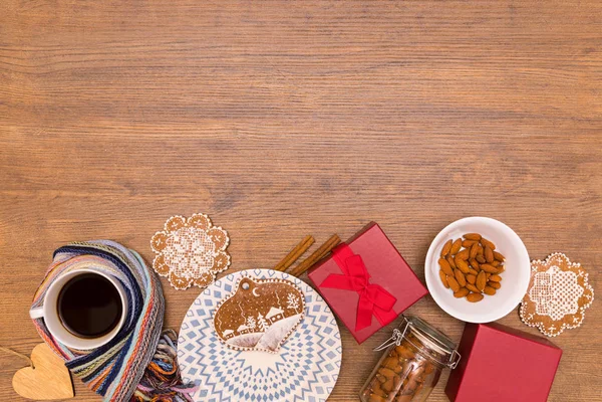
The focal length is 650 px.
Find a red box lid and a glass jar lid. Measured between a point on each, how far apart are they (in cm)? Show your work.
Red box lid: at (379, 274), depth ≈ 75.8 cm
Glass jar lid: at (425, 340), depth ≈ 75.2 cm
Difference in the image plane ≈ 9.1 cm
Depth difference = 75.8 - 75.2 = 0.6 cm
Straight-line distance = √(difference in the image plane² + depth difference²) = √(9.1² + 0.6²) = 9.1 cm
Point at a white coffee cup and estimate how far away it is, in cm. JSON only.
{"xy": [56, 321], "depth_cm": 72.4}
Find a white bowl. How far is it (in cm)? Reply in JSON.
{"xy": [508, 276], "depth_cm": 77.0}
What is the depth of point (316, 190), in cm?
80.5
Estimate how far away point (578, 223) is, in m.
0.81
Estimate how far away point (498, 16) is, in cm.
80.1
